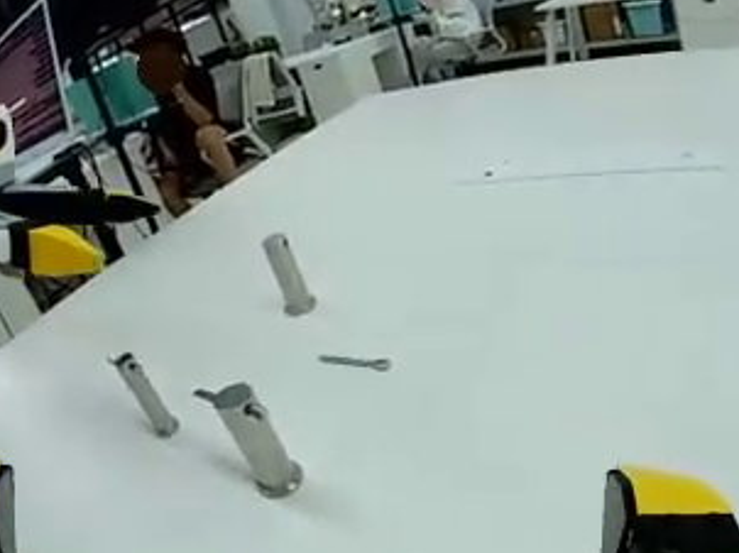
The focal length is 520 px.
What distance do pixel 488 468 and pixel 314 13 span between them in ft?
19.897

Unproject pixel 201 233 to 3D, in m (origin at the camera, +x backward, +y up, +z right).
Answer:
(-0.664, 0.057, -0.222)

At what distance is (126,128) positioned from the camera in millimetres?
1711

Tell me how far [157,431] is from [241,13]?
6.156 m

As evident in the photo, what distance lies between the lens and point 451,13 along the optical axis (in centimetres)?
381.5

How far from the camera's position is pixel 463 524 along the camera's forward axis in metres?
0.209

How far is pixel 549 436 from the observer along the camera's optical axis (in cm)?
23.8

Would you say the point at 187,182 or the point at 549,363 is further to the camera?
the point at 187,182

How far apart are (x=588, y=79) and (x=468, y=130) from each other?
28.6cm

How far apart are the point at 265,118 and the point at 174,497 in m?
3.380

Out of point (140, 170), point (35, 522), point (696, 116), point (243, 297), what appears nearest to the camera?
point (35, 522)

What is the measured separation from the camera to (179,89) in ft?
6.775

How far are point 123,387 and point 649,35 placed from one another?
197.87 inches

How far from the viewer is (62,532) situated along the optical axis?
0.247 m

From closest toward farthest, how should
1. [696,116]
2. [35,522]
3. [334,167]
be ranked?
[35,522] < [696,116] < [334,167]

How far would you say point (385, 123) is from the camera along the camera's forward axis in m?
0.922

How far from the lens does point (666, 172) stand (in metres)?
0.432

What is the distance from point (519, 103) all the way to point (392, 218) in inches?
15.88

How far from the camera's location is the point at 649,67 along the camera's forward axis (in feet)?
2.556

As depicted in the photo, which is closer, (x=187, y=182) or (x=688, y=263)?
(x=688, y=263)

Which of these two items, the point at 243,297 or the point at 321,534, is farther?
the point at 243,297

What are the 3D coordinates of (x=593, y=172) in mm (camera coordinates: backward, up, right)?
(-482, 100, 228)

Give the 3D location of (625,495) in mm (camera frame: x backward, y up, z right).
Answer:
(-115, -57, 69)
